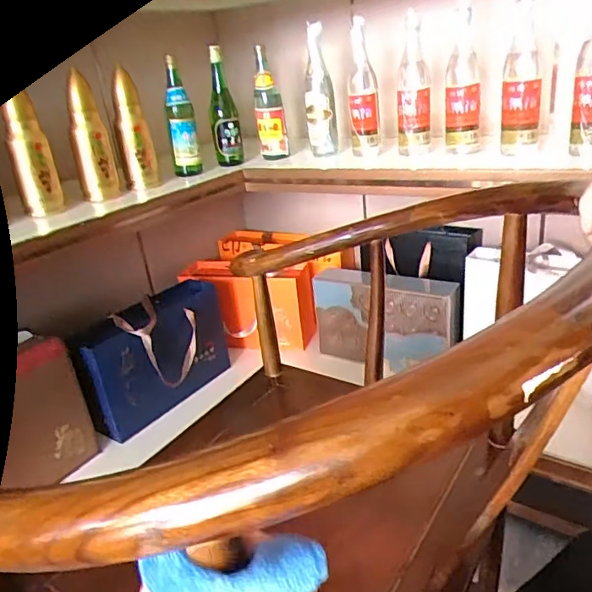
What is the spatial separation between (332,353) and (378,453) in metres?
1.245

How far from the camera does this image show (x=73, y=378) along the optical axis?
1051 millimetres

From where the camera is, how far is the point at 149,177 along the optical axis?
3.625ft

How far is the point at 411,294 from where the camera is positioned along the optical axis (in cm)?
121.4

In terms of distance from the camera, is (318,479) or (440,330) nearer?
(318,479)

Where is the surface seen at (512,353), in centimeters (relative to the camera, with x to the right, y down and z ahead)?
(8.6, 2.3, 20.6)

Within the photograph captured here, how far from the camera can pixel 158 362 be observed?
119.5 centimetres

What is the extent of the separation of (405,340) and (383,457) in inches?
43.39

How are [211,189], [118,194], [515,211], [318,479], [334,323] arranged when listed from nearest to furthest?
[318,479]
[515,211]
[118,194]
[211,189]
[334,323]

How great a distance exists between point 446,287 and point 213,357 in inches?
23.75

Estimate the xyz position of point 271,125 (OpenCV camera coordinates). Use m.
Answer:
(-0.058, -0.409, 1.242)

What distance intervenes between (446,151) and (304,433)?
98.4 centimetres

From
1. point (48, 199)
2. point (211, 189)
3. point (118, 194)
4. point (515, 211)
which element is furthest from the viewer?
point (211, 189)

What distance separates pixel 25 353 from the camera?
3.227 ft

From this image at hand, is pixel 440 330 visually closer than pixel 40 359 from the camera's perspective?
No

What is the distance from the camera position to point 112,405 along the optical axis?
44.89 inches

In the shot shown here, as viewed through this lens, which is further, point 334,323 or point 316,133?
point 334,323

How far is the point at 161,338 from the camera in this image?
1.188m

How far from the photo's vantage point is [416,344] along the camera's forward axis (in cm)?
124.9

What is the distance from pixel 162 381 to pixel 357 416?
1073 mm

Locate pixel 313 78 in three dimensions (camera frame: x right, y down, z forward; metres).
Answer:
(0.039, -0.491, 1.168)

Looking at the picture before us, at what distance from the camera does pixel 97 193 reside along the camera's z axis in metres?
1.033

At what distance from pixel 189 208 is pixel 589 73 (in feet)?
2.700
